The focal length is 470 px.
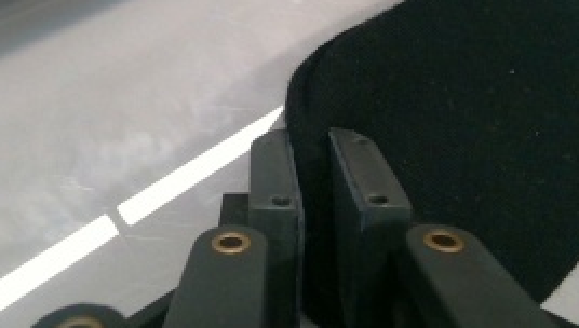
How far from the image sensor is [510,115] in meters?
0.12

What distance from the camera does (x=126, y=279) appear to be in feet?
0.34

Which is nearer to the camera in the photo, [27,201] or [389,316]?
[389,316]

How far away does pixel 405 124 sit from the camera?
11.3 centimetres

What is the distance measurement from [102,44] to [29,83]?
0.071 feet

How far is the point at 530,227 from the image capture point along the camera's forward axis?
107 millimetres

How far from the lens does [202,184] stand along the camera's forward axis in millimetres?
117

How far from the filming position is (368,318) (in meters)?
0.08

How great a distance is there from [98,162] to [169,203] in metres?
0.02

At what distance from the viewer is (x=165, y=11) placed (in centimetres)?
13.4

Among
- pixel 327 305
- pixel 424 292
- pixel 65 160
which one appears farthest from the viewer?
pixel 65 160

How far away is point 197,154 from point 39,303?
0.05m

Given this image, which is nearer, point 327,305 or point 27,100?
point 327,305

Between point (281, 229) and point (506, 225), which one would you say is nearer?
point (281, 229)

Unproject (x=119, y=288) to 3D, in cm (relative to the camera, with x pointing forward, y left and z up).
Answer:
(10.3, 3.8, -2.8)

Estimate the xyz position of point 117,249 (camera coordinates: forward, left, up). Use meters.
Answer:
(0.106, 0.039, -0.020)

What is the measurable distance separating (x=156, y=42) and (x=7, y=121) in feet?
0.14

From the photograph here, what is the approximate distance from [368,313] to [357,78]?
6.1 cm

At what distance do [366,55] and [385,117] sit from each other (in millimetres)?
22

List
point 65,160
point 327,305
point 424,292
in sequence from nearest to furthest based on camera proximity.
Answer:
point 424,292
point 327,305
point 65,160

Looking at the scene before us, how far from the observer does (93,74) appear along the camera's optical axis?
0.396 ft

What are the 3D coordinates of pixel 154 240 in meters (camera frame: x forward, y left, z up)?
(0.109, 0.032, -0.018)

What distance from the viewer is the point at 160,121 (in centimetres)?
12.0
